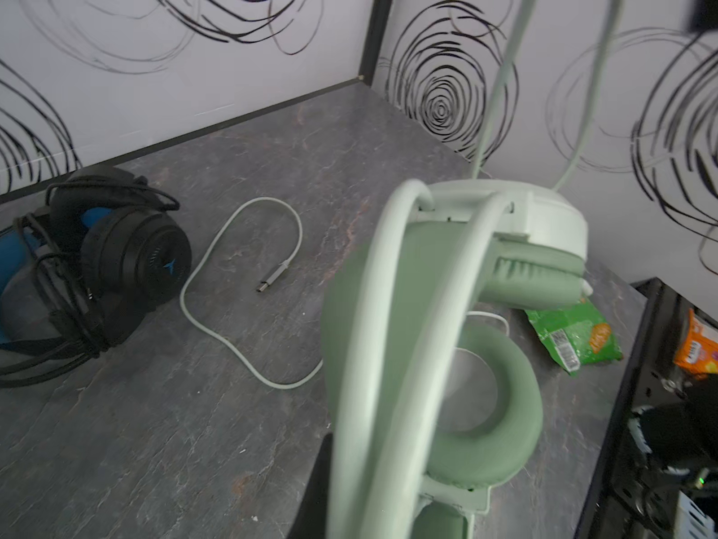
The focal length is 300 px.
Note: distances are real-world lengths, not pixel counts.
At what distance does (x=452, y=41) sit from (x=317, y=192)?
0.416 metres

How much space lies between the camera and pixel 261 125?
0.547 m

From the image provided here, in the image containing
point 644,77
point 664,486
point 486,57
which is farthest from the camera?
point 486,57

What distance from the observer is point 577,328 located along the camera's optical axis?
1.377ft

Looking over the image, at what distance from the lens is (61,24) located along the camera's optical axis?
1.117ft

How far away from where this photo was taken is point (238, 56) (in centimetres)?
51.0

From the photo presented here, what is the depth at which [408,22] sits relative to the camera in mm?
654

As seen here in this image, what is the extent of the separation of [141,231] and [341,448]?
302 millimetres

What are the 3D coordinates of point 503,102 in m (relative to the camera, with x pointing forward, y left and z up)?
(0.603, -0.280, 0.303)

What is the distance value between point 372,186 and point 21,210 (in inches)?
18.86

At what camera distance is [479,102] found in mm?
633

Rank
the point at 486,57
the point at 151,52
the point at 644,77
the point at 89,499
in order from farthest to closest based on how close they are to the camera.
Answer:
the point at 486,57 > the point at 644,77 > the point at 151,52 > the point at 89,499

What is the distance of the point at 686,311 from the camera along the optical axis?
52.9 centimetres

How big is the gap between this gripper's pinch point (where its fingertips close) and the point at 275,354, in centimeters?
26.6

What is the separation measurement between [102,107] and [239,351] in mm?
388

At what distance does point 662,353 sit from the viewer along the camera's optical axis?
1.552ft

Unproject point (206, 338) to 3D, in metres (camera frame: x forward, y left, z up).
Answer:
(0.331, 0.173, -0.073)

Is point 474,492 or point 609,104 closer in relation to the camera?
point 474,492

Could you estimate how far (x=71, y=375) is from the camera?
11.05 inches

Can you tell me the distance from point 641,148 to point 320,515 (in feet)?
2.212

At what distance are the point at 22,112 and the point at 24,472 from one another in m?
0.389

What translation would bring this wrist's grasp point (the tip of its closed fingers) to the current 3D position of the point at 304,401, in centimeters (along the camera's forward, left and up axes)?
(22.8, 5.4, -8.1)

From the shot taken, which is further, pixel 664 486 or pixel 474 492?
pixel 664 486

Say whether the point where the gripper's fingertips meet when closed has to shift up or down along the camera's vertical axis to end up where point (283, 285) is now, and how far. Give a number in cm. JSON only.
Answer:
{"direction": "up", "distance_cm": 3.2}

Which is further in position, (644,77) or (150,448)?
(644,77)

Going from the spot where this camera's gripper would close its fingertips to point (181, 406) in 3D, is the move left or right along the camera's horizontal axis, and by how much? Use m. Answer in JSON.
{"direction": "left", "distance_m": 0.173}

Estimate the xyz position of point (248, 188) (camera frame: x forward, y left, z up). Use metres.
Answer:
(0.462, 0.173, 0.117)
